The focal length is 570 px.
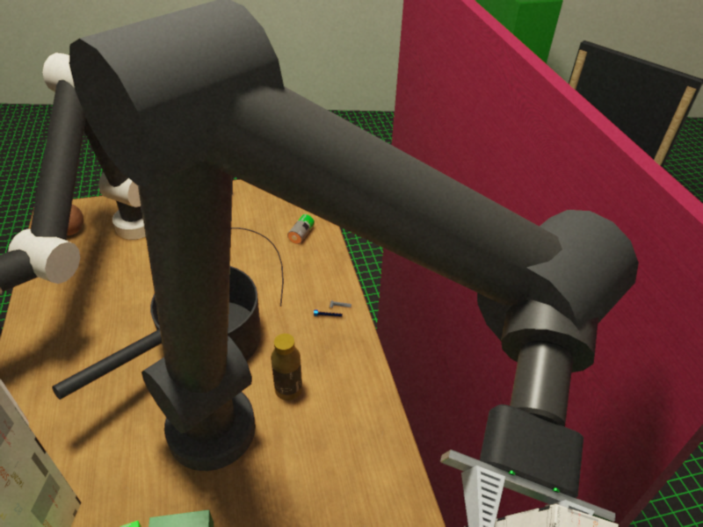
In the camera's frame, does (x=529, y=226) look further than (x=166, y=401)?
No

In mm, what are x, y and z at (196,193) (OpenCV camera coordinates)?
(-117, -53, 430)

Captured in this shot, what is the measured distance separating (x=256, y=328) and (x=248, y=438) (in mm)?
188

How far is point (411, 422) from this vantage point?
62.29 inches

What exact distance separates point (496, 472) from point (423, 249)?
172mm

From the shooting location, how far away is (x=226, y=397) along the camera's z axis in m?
0.74

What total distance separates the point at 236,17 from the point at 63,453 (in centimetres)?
71.0

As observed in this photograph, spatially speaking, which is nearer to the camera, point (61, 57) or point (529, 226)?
point (529, 226)

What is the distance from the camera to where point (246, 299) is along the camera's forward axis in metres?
1.01

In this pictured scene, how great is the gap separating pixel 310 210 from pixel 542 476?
257 millimetres

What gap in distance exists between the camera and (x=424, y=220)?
0.43 meters

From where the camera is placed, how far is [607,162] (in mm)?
606

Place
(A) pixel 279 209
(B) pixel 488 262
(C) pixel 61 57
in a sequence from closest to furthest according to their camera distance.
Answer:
(B) pixel 488 262, (C) pixel 61 57, (A) pixel 279 209

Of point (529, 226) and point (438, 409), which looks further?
point (438, 409)

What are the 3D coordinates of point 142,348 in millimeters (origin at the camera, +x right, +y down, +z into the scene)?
(-309, 126, 844)

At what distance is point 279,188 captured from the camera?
16.10 inches

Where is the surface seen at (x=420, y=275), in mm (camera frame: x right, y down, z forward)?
(158, 27, 1304)

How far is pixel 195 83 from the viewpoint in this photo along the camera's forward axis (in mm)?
354

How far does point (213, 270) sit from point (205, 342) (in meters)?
0.12

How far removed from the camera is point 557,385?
440 mm

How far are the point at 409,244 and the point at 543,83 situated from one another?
38.6 centimetres

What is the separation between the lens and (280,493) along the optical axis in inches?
31.04

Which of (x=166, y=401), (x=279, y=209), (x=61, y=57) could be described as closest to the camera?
(x=166, y=401)
